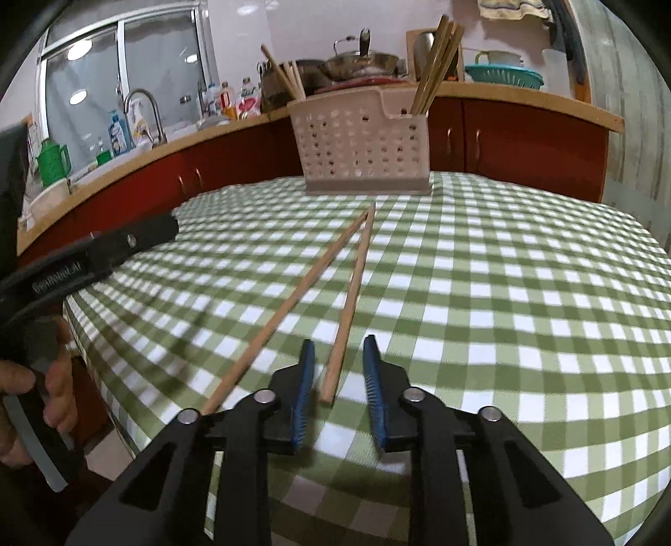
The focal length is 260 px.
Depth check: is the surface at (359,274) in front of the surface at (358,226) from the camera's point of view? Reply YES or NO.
YES
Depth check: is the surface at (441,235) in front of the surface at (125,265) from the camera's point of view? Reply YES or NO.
YES
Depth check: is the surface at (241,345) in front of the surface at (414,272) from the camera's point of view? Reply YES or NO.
YES
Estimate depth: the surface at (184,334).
16.5 centimeters
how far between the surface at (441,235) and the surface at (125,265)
43.7 centimeters
